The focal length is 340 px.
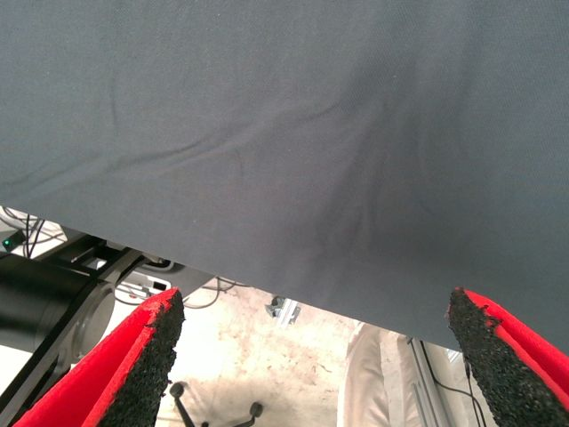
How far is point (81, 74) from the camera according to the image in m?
0.185

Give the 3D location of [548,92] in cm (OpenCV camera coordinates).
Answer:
(13.5, -6.5, 17.4)

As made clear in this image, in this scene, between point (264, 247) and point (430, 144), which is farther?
point (264, 247)

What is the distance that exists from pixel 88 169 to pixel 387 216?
188 mm

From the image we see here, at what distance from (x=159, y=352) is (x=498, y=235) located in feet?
0.697

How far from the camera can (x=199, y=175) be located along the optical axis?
0.210 m

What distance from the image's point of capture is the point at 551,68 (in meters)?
0.169

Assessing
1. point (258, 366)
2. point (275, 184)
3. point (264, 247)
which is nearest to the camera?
point (275, 184)

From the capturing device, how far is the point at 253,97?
0.186 meters

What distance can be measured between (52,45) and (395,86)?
18.2 centimetres

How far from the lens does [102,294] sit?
50.8 centimetres

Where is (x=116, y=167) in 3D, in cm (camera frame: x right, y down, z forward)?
(-10.4, -3.2, 21.0)

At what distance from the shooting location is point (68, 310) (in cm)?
45.0

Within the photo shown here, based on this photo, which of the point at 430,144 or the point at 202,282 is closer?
the point at 430,144

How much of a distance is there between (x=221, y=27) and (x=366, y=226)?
0.456 ft

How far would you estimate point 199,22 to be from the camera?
6.70 inches

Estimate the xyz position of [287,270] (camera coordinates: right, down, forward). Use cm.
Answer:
(0.1, 3.5, 23.8)

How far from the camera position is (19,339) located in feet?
1.495

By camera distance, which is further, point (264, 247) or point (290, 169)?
point (264, 247)

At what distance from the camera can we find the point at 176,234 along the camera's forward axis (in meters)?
0.230

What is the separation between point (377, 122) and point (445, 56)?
0.045 m

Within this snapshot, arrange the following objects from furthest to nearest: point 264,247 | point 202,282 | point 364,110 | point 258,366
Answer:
point 258,366 > point 202,282 > point 264,247 > point 364,110

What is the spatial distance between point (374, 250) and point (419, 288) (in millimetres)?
46
